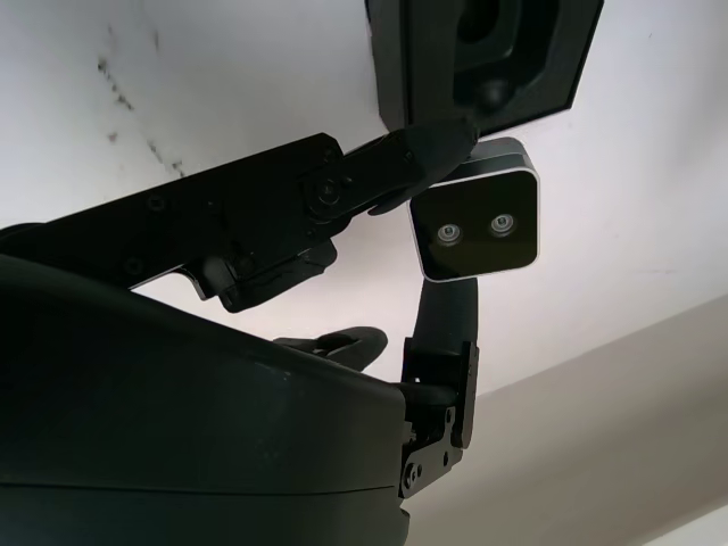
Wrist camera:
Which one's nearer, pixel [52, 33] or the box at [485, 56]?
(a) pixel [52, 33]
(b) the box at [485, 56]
a
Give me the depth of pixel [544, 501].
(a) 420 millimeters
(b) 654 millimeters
b
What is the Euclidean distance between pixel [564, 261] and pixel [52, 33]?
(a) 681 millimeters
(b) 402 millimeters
b
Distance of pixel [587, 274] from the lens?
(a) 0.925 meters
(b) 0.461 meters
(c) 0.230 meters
b
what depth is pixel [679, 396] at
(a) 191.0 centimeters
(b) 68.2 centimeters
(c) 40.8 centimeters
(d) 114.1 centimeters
b
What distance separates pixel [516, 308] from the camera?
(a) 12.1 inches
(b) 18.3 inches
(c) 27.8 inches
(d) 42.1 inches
b
